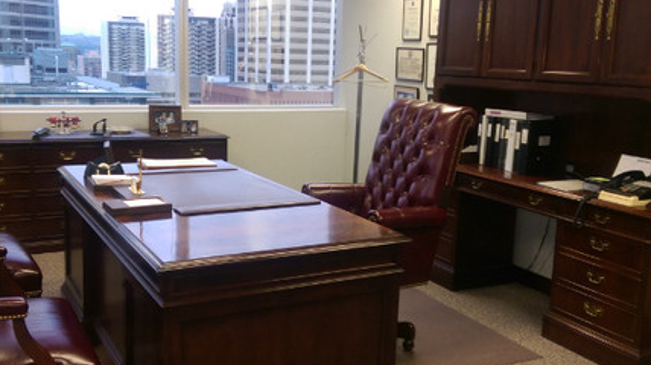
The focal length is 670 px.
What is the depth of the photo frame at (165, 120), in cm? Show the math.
Edges: (148, 119), (182, 119)
Actual size ≈ 26.4 cm
Size in pixels = 182 − 148 = 34 px
Distance = focal length × actual size / size in pixels = 670 × 26.4 / 34 = 520.2 cm
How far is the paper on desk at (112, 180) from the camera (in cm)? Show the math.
Edges: (88, 180), (135, 180)
Actual size ≈ 20.6 cm
Size in pixels = 135 − 88 = 47 px
Distance = focal length × actual size / size in pixels = 670 × 20.6 / 47 = 293.7 cm
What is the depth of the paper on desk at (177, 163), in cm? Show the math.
Edges: (138, 164), (216, 162)
Actual size ≈ 41.5 cm
Size in pixels = √((216 − 138)² + (164 − 162)²) = 78 px
Distance = focal length × actual size / size in pixels = 670 × 41.5 / 78 = 356.5 cm
